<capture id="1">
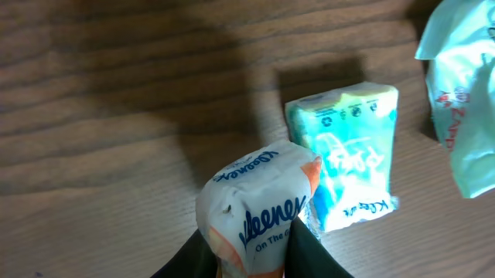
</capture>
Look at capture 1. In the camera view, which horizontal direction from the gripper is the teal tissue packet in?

right

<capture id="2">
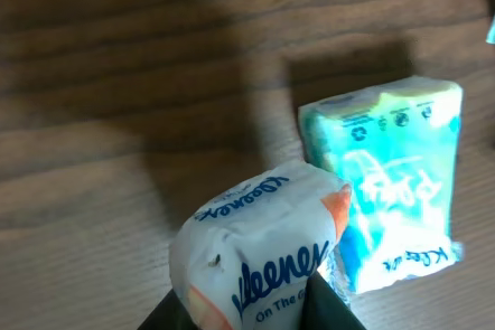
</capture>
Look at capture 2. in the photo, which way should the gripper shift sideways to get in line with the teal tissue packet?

right

